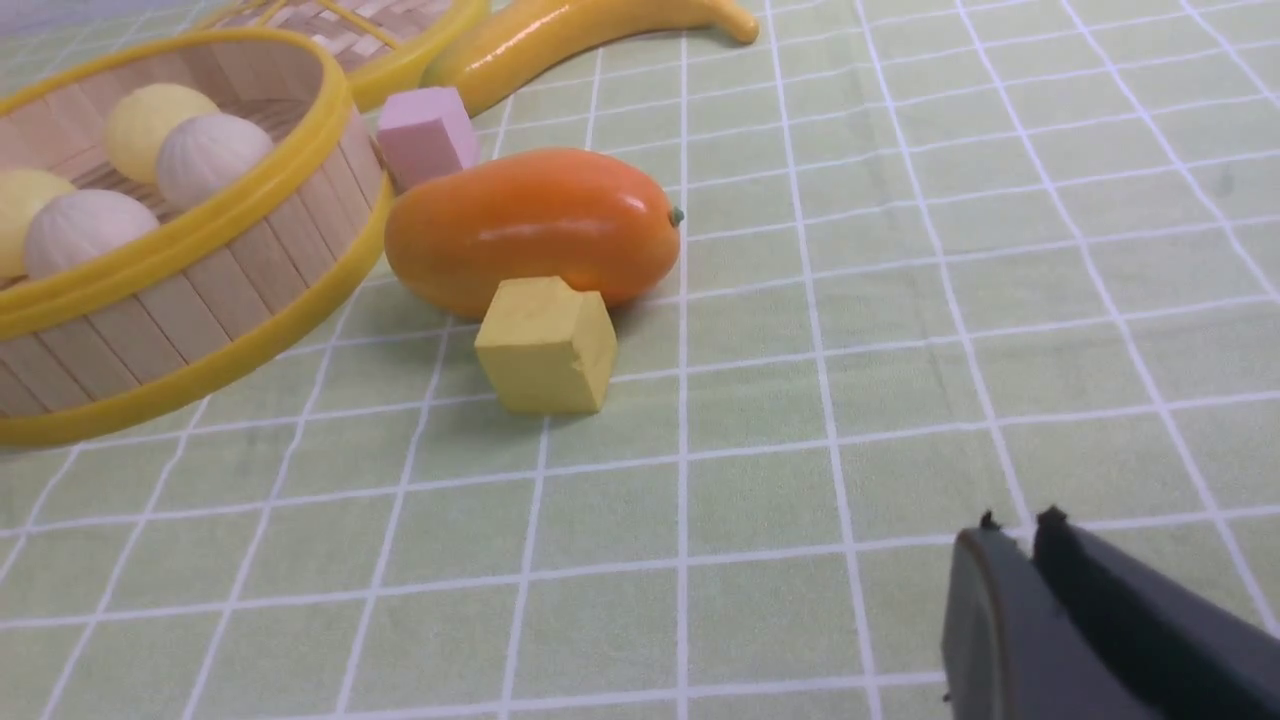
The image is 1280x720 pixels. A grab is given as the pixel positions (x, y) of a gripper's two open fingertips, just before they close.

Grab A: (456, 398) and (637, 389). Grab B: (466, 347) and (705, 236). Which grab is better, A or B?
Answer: B

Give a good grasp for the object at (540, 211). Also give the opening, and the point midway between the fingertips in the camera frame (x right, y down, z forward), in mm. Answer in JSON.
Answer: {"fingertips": [[424, 336], [676, 300]], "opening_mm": 88, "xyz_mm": [-38, -19, 306]}

